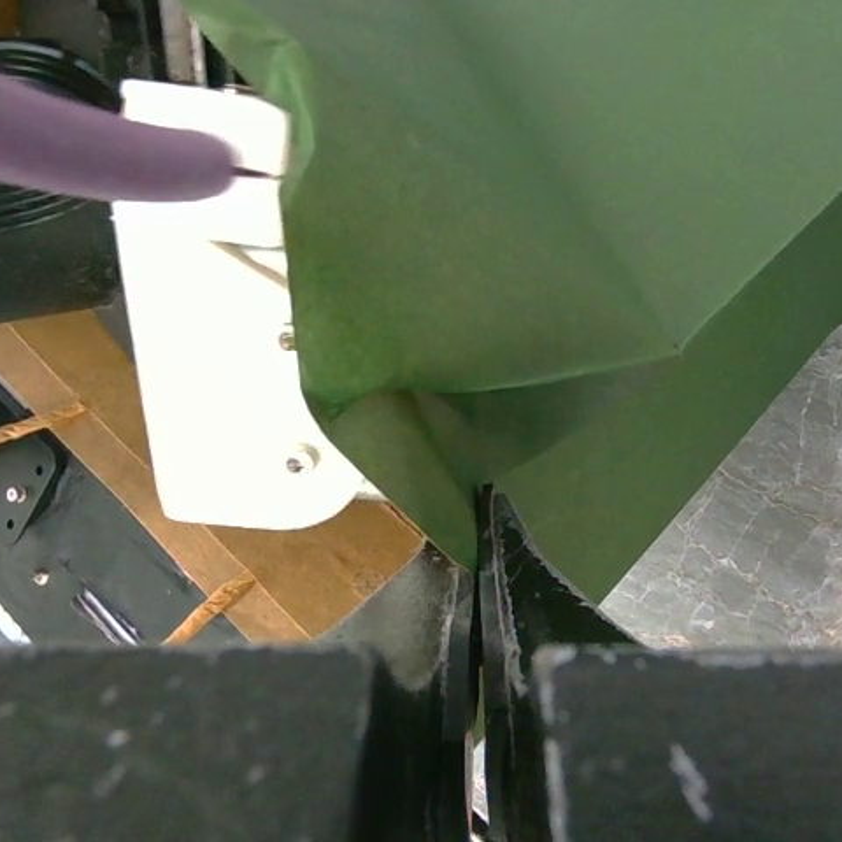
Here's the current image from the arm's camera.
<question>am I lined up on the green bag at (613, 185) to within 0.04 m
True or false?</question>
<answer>False.</answer>
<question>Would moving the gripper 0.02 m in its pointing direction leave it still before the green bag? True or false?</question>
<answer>True.</answer>
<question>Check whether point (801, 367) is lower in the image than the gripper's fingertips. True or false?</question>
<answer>False.</answer>
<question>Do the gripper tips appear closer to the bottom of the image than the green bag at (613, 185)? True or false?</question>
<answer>True.</answer>
